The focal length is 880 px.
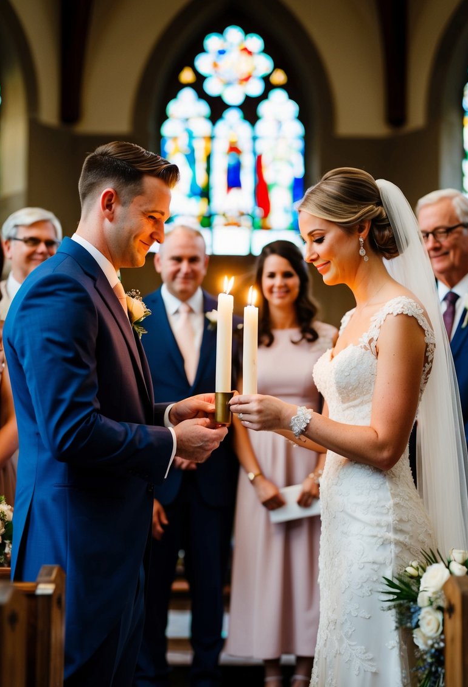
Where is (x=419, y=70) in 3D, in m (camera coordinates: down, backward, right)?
(-2.73, -8.79, 1.86)

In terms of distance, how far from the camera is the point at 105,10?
8913 mm

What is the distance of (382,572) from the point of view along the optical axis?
2.63 m

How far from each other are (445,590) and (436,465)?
96 cm

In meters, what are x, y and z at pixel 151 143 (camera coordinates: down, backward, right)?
(-2.05, -9.03, -0.84)

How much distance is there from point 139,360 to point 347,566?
0.90m

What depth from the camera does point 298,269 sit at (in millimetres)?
4470

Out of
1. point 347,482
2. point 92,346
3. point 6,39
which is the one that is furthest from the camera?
point 6,39

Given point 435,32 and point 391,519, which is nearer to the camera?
point 391,519

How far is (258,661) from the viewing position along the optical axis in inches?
187

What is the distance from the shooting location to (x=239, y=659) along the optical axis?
15.5 ft

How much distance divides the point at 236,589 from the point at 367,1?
22.1 ft

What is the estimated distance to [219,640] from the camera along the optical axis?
421 cm

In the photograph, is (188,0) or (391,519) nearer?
(391,519)

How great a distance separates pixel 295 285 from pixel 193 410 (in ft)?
6.09

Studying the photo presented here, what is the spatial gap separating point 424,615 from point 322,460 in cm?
207

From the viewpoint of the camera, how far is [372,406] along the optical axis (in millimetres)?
2662

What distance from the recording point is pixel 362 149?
9.01 m

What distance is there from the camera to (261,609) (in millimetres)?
4227

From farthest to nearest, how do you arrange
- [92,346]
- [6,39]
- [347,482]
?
[6,39] > [347,482] > [92,346]

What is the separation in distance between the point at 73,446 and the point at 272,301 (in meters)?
2.35

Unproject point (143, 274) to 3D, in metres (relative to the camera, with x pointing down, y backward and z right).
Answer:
(-0.69, -8.80, -0.90)

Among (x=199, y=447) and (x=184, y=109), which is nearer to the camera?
(x=199, y=447)
